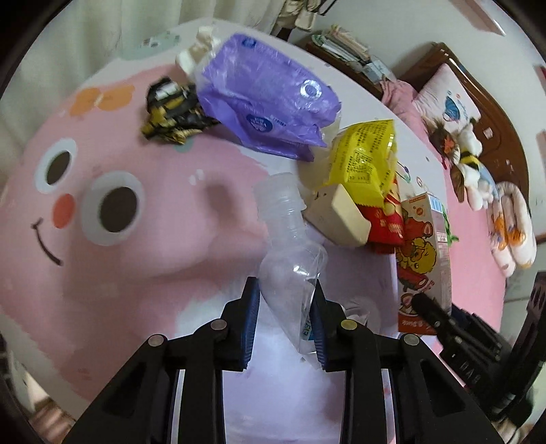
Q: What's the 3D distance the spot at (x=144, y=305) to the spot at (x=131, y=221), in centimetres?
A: about 5.3 centimetres
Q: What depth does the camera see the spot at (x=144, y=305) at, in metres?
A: about 0.101 metres
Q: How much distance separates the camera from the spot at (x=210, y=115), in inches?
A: about 5.0 inches
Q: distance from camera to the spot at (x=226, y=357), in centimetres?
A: about 6.2 centimetres
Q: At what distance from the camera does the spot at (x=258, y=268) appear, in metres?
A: about 0.133 metres
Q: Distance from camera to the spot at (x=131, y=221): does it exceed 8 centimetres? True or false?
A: true
